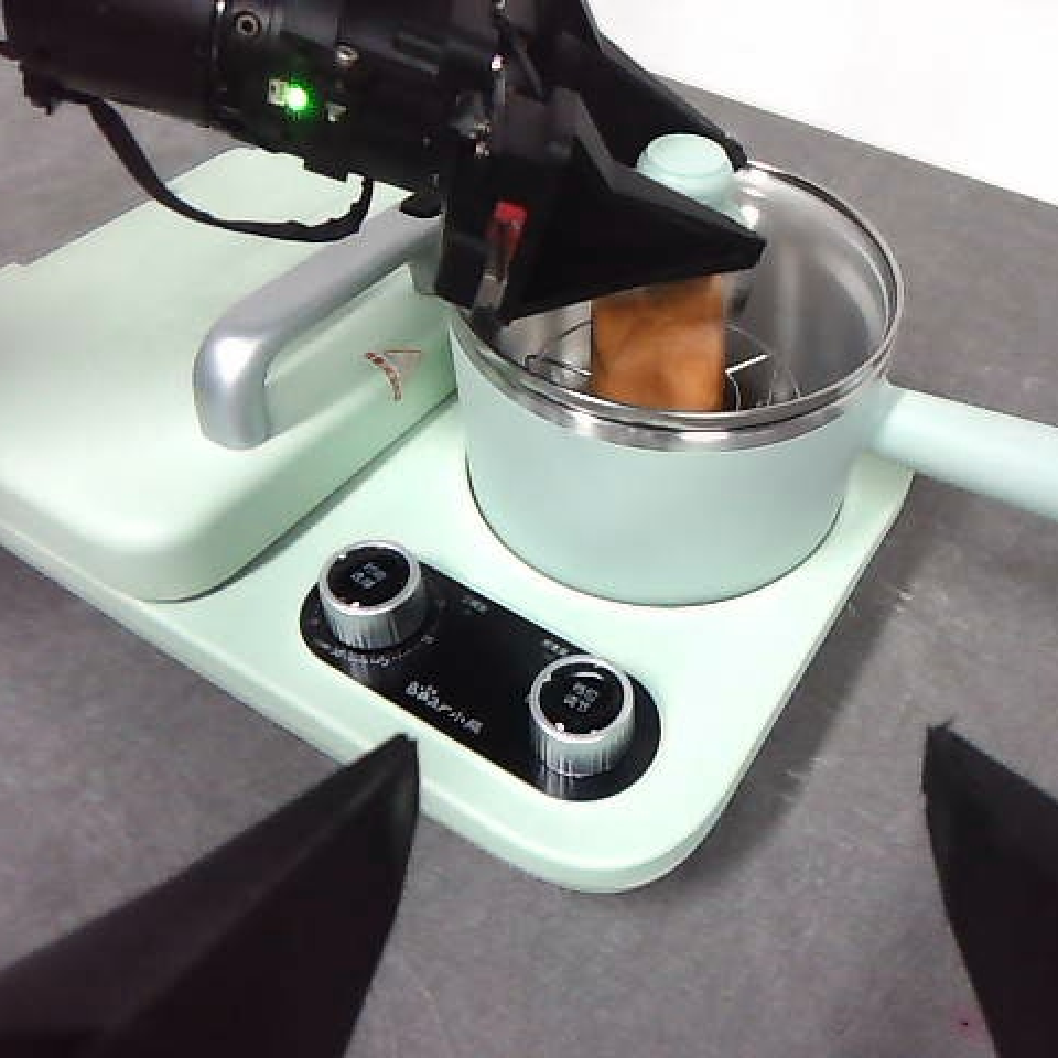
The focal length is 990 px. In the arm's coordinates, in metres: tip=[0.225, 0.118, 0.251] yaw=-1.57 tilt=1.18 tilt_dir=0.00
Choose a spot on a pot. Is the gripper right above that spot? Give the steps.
Pot: pixel (638, 505)
Where the gripper would land: below the picture
Error right in the picture: about -0.008 m
Error up in the picture: about 0.165 m
Picture right, in the arm's axes = (cos(yaw), sin(yaw)) = (cos(-1.57), sin(-1.57)) = (0.001, -1.000)
Picture up, in the arm's axes = (-sin(yaw), cos(yaw)) = (1.000, 0.001)
Move = error right * picture right + error up * picture up = -0.008 * (0.001, -1.000) + 0.165 * (1.000, 0.001) = (0.165, 0.008) m
Goal = tip + move = (0.225, 0.118) + (0.165, 0.008) = (0.390, 0.126) m
Length of the move = sqrt(0.165^2 + 0.008^2) = 0.165 m
Lined up (within 0.02 m)? 0.165 >= 0.02, so no
